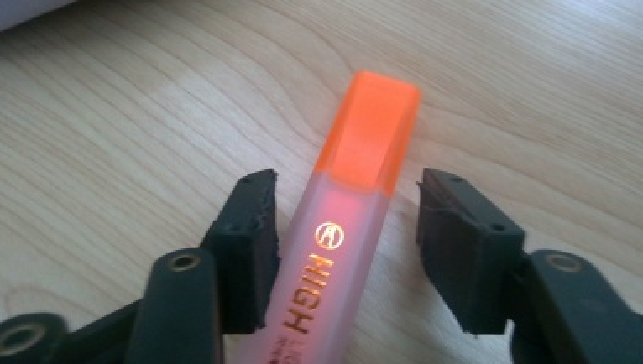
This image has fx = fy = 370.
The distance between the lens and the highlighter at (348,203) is 8.9 cm.
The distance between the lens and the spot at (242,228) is 6.8 cm.
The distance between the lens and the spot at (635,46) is 14.1 cm.
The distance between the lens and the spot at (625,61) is 13.8 cm.
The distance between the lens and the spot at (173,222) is 11.3 cm.
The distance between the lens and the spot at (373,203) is 9.0 cm.
